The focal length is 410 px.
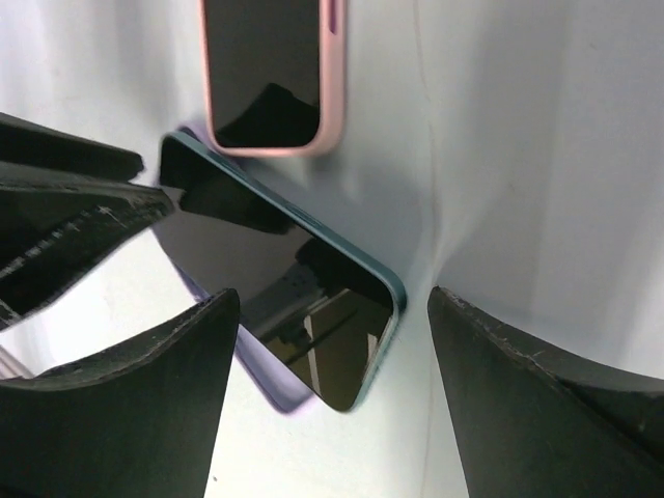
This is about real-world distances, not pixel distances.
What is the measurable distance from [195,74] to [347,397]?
0.177 m

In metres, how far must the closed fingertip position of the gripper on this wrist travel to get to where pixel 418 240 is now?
0.038

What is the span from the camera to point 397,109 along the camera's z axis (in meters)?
0.145

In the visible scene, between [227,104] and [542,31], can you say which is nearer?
[542,31]

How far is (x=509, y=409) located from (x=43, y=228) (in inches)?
7.01

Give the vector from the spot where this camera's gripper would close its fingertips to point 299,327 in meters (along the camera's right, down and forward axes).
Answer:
(-0.016, 0.017, 0.032)

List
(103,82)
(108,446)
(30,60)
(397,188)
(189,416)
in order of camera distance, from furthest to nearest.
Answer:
(30,60), (103,82), (397,188), (189,416), (108,446)

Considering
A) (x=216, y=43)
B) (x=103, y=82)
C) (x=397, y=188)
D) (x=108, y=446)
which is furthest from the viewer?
(x=103, y=82)

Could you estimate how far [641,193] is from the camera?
0.353 ft

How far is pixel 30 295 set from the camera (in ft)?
0.553

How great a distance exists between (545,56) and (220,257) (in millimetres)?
160

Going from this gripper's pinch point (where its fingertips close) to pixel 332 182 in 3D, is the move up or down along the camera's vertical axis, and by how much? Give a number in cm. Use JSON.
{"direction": "up", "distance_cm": 4.6}

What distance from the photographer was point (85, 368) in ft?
0.252

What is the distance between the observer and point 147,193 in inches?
7.40

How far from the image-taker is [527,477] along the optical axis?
0.253 feet

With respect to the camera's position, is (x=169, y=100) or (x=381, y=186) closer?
(x=381, y=186)

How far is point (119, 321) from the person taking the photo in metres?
0.319

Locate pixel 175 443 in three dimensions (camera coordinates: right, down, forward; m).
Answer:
(-0.037, 0.044, 0.092)

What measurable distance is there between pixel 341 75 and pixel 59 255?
13.9 centimetres

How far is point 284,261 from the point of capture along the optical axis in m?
0.178

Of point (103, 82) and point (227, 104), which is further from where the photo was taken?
point (103, 82)

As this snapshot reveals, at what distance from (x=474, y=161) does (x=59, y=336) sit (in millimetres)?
450

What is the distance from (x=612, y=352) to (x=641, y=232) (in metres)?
0.036

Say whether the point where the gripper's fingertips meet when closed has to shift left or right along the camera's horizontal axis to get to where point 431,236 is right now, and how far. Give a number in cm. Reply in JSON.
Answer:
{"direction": "right", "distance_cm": 3.5}

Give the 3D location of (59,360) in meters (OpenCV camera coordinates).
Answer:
(-0.296, 0.116, 0.428)

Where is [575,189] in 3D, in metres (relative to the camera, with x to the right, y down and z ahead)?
(0.069, -0.018, 0.117)

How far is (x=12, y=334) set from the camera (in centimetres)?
52.5
